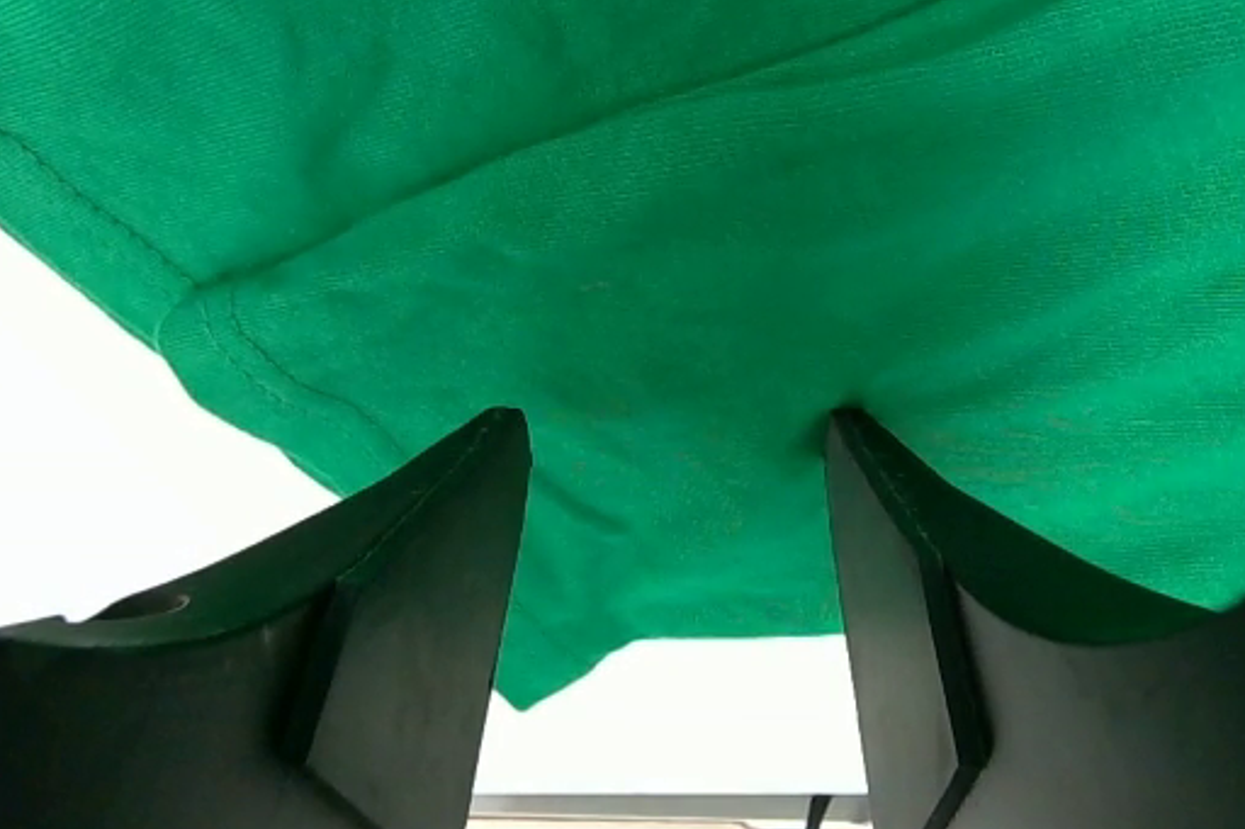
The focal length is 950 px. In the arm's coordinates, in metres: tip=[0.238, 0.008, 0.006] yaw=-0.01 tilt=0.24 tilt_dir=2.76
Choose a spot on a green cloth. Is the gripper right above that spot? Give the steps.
Green cloth: at (667, 91)
Where the gripper would land: (677, 411)
Gap right in the picture ≈ 0.000 m
Gap up in the picture ≈ 0.057 m
Picture right, in the arm's axes = (cos(yaw), sin(yaw)) = (cos(-0.01), sin(-0.01)) = (1.000, -0.010)
Picture up, in the arm's axes = (-sin(yaw), cos(yaw)) = (0.010, 1.000)
Move = gap right × picture right + gap up × picture up = 0.000 × (1.000, -0.010) + 0.057 × (0.010, 1.000) = (0.001, 0.057) m
New position = tip + move = (0.238, 0.008) + (0.001, 0.057) = (0.239, 0.065) m
Length of the move = √(0.001² + 0.057²) = 0.057 m
Lined up (within 0.02 m)? 0.057 ≥ 0.02, so no
